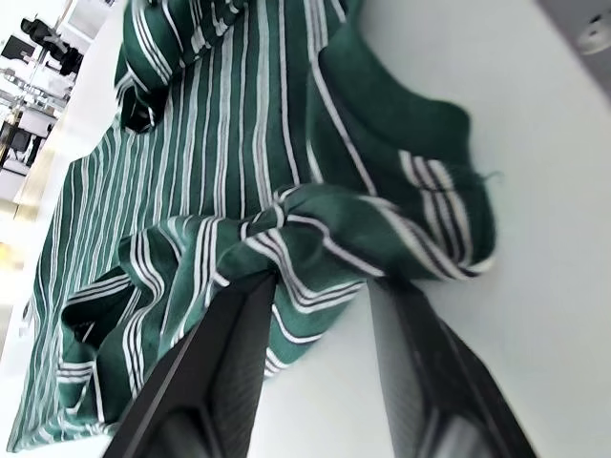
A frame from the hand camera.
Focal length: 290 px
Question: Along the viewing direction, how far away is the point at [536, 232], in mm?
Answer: That's 82 millimeters.

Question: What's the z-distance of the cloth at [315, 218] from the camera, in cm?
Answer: It's roughly 9.3 centimeters from the lens.

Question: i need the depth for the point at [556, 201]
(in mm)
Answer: Around 82 millimeters.

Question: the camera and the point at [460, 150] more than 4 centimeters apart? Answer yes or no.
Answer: Yes

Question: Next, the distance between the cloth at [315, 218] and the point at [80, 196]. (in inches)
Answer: I'd say 14.7 inches.

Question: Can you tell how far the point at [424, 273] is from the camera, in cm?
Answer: Close to 8.3 centimeters.

